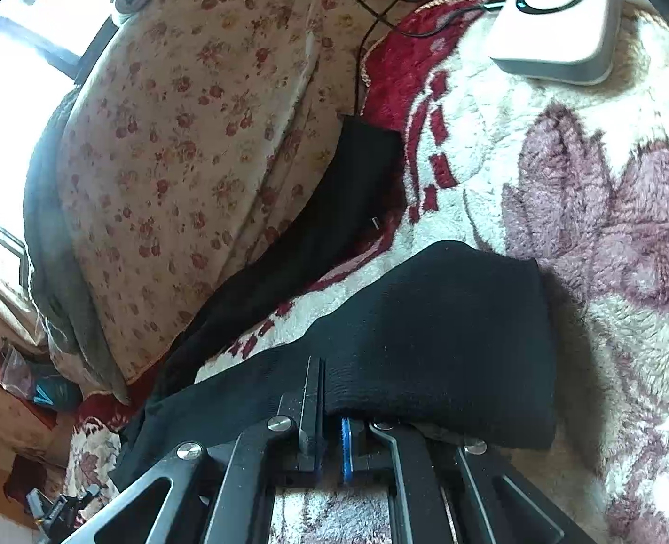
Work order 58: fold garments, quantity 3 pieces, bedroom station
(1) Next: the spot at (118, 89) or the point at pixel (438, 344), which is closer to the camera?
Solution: point at pixel (438, 344)
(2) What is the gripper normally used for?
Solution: Grasping and picking up objects
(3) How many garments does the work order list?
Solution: 3 pieces
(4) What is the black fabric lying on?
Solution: A plush floral blanket
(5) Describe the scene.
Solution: A dark gripper reaches in from the bottom of the view toward a long piece of black fabric lying on a plush blanket with a floral pattern. Behind it is a large bulging shape covered in pale cloth with small reddish flowers, with a grey cloth draped at the left. A white device with rounded corners sits at the top right, and bright light comes in at the upper left.
